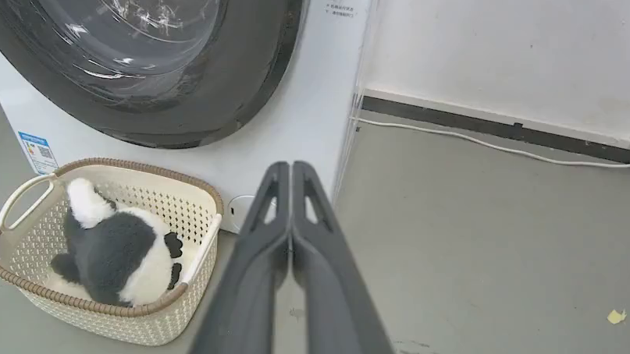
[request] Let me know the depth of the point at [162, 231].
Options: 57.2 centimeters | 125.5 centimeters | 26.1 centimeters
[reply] 57.2 centimeters
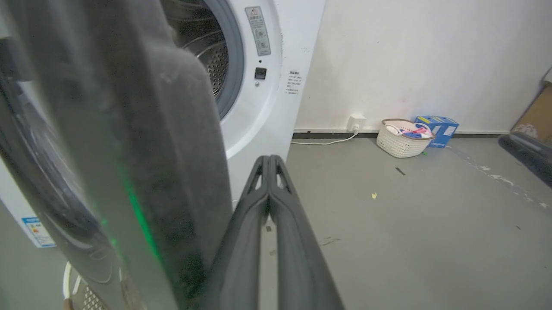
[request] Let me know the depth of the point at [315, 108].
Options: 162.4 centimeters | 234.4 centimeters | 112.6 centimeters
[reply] 112.6 centimeters
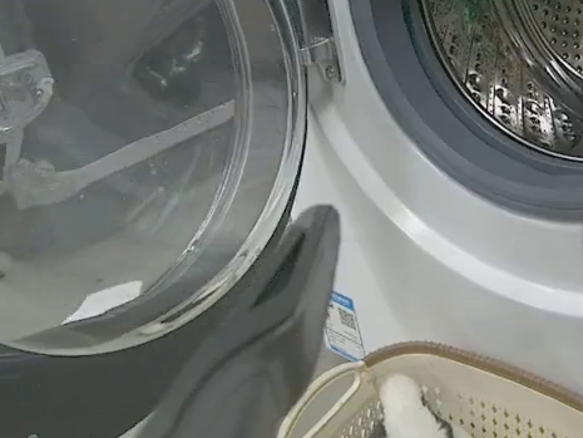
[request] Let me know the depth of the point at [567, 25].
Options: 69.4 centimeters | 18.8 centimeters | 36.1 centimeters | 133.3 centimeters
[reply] 69.4 centimeters
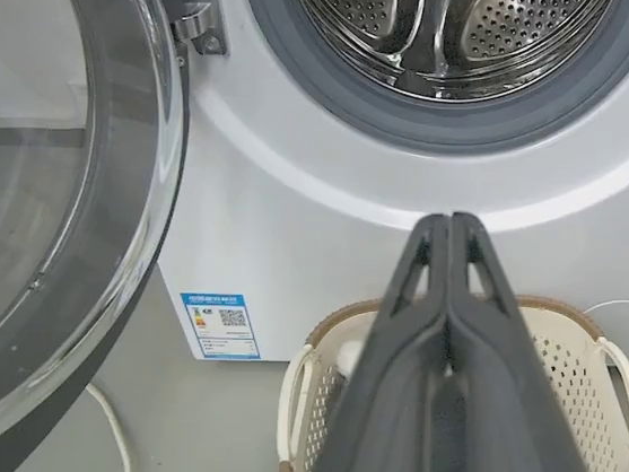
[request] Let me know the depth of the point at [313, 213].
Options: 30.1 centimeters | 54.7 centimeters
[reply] 54.7 centimeters
